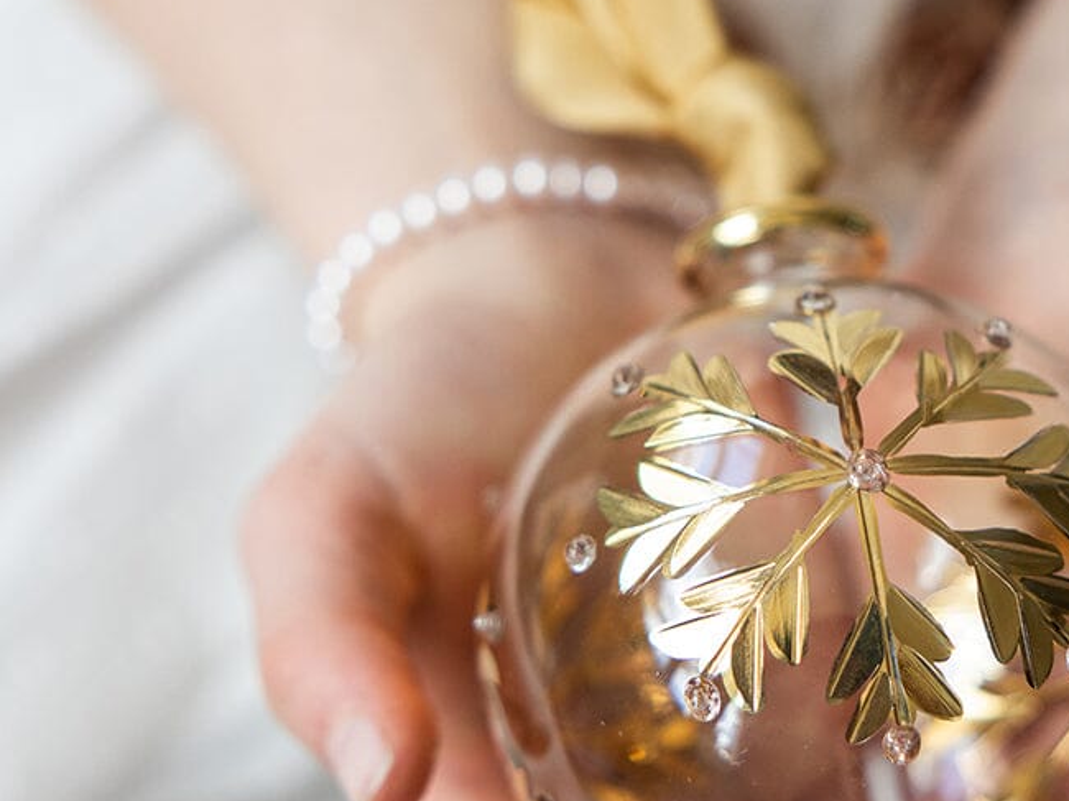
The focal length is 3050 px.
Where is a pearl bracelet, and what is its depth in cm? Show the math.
Location: (482, 204)
Opposite edges: (314, 277), (699, 186)
Size in the image = √((699 - 314)² + (277 - 186)²) = 396 px
Physical size ≈ 5.4 cm
Distance from the camera = focal length × physical size / size in the image = 3050 × 5.4 / 396 = 41.6 cm
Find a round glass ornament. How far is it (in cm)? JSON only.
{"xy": [841, 645], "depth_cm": 30.9}
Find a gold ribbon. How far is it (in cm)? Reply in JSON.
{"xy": [632, 22], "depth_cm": 41.2}
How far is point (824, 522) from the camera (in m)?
0.31
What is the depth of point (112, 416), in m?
0.43
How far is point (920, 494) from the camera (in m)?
0.32
